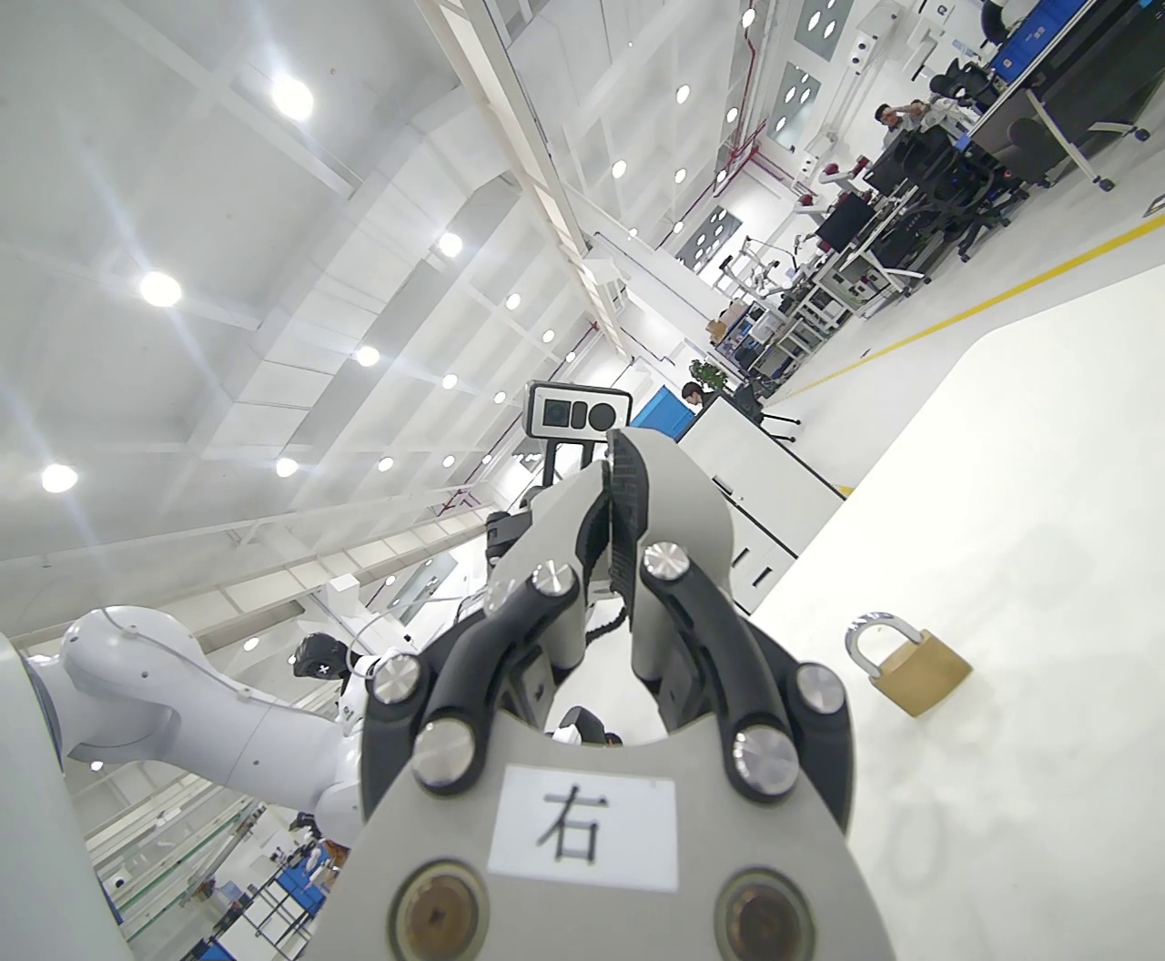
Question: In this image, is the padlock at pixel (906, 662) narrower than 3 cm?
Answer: No.

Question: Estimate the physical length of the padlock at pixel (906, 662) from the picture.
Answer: ~6.4 cm.

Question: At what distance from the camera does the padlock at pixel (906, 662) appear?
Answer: ~23.4 cm.

